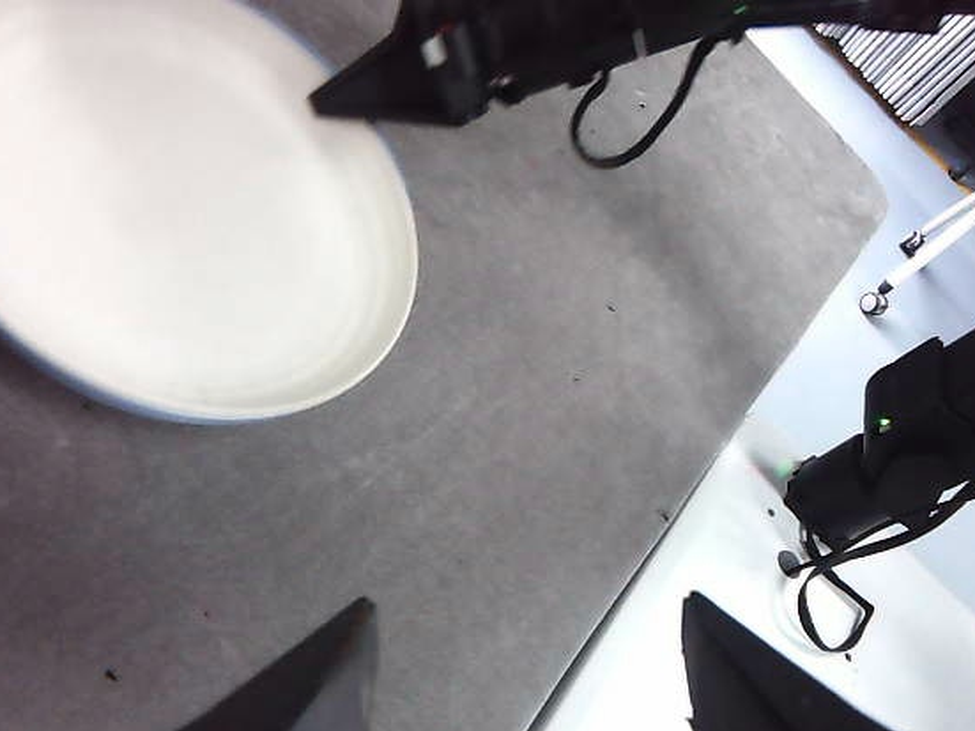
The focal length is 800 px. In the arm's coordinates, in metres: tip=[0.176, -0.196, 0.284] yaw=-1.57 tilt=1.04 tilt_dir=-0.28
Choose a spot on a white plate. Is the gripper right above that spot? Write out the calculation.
White plate: pixel (190, 243)
Spot straight below the gripper: below the picture
Offset right in the picture ≈ -0.085 m
Offset up in the picture ≈ 0.237 m
Picture right, in the arm's axes = (cos(yaw), sin(yaw)) = (cos(-1.57), sin(-1.57)) = (0.001, -1.000)
Picture up, in the arm's axes = (-sin(yaw), cos(yaw)) = (1.000, 0.001)
Move = offset right × picture right + offset up × picture up = -0.085 × (0.001, -1.000) + 0.237 × (1.000, 0.001) = (0.237, 0.085) m
Goal = tip + move = (0.176, -0.196) + (0.237, 0.085) = (0.413, -0.111) m
Length of the move = √(0.237² + 0.085²) = 0.252 m
Lined up (within 0.02 m)? 0.252 ≥ 0.02, so no
